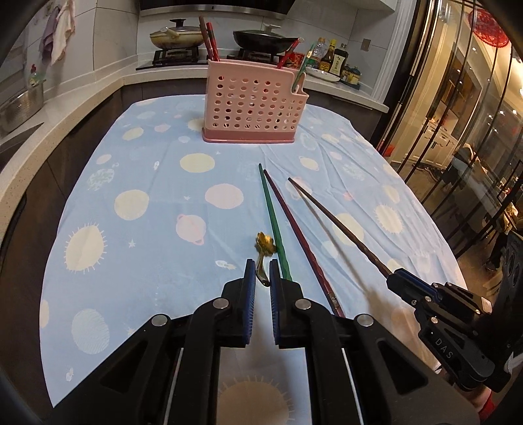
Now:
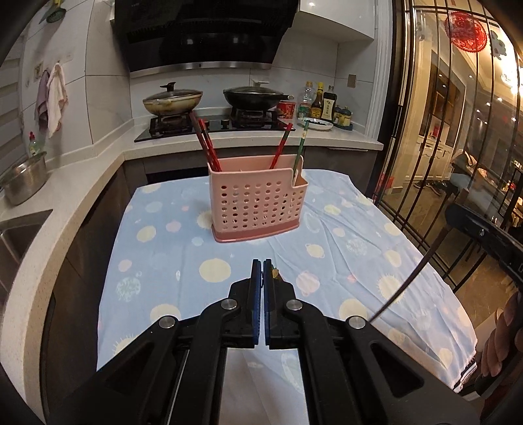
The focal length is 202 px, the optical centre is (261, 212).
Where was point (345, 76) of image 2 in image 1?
[360, 40]
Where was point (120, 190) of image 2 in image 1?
[114, 113]
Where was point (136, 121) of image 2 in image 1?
[139, 56]
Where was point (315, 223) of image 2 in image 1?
[311, 143]
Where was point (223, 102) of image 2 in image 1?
[231, 44]
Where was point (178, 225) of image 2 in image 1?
[167, 126]
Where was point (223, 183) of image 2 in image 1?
[221, 74]
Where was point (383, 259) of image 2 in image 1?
[381, 190]
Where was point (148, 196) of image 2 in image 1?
[142, 108]
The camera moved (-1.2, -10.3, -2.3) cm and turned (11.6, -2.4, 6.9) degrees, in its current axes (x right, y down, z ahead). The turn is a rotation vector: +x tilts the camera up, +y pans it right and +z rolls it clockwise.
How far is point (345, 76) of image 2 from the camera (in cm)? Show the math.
In image 1: (360, 40)
Lens distortion: too large to triangulate
Depth by eye ≈ 110.8 cm
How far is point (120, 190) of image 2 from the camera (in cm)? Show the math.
In image 1: (114, 113)
Lens distortion: too large to triangulate
Depth by eye ≈ 63.5 cm
